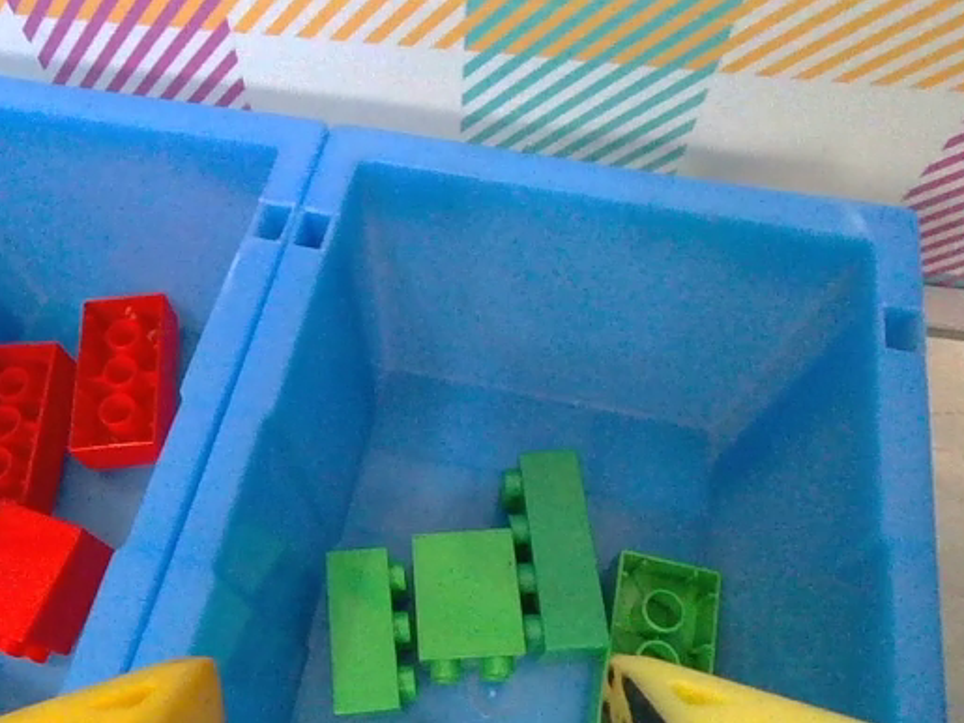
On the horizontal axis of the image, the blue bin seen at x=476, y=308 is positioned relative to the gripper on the right.
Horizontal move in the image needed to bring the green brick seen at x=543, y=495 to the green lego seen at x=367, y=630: left.
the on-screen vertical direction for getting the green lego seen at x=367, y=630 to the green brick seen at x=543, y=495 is up
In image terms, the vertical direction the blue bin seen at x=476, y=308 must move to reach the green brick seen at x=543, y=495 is down.
